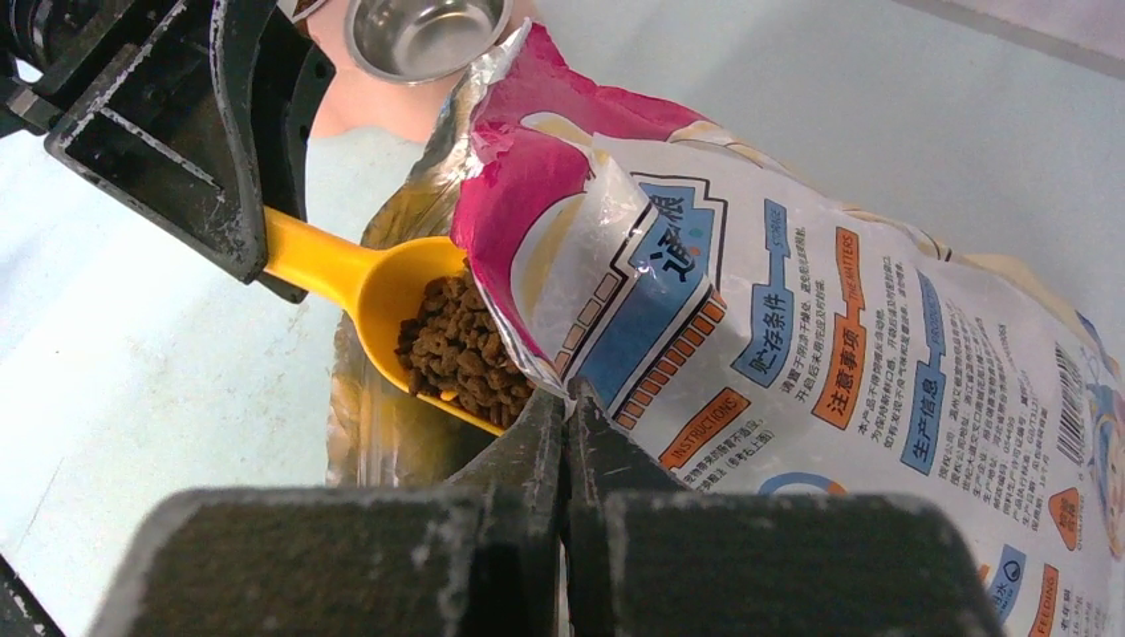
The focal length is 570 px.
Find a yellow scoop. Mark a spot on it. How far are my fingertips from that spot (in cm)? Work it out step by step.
Where the fingertips would meet: at (564, 388), depth ≈ 14.9 cm
Yellow scoop: at (373, 282), depth ≈ 20.1 cm
Ahead = object depth − fingertip depth = 20.1 − 14.9 = 5.2 cm
Right of the fingertips ≈ -6.7 cm
Down from the fingertips ≈ -3.1 cm
Distance = √(ahead² + right² + down²) = √(5.2² + (-6.7)² + (-3.1)²) = 9.0 cm
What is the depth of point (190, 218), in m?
0.20
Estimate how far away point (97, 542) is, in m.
0.40
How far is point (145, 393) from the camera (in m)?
0.43
